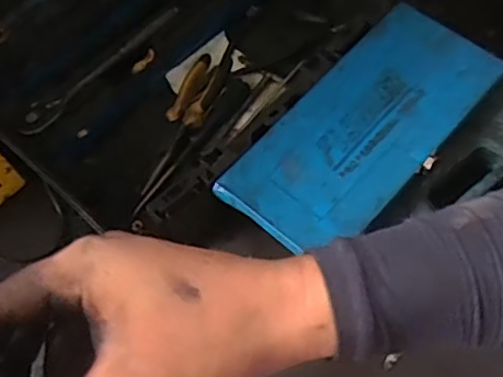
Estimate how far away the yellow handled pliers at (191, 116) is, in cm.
74.3
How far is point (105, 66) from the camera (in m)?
0.746
